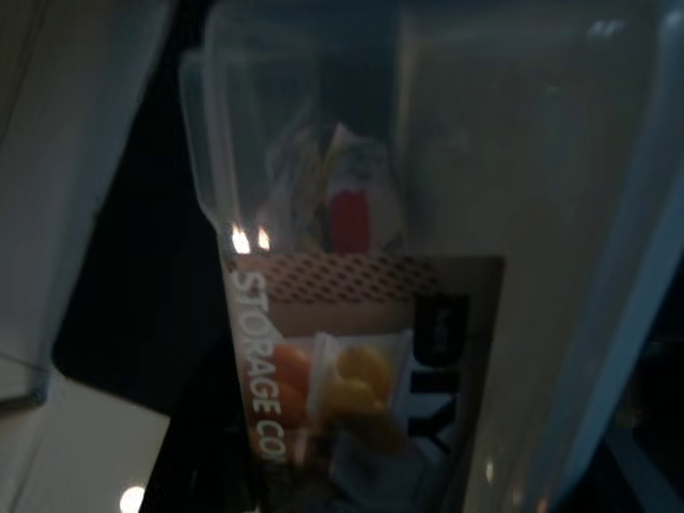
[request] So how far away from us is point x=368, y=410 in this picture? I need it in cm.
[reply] Around 6.0 cm
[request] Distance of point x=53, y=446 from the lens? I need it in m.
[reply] Around 0.475 m
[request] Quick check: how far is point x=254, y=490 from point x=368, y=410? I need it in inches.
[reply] Around 0.8 in
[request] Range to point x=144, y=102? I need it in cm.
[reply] Around 45.3 cm
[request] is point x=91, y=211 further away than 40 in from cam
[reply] No
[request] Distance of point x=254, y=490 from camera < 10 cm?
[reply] Yes
